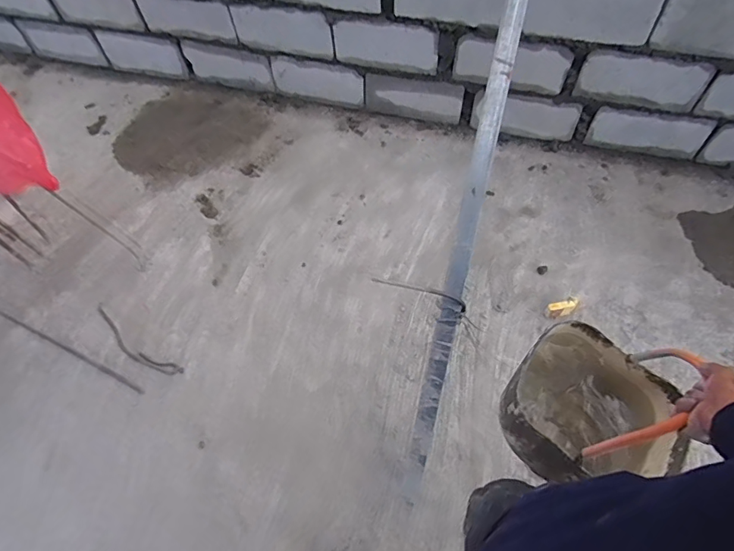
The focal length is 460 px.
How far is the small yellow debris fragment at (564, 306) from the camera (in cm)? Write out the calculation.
Endpoints: (546, 311), (579, 302)
Real size ~ 11.0 cm
Apparent size = sqrt((579 - 546)**2 + (311 - 302)**2) = 34 px
Depth = focal length * real size / apparent size = 460 * 11.0 / 34 = 148.8 cm
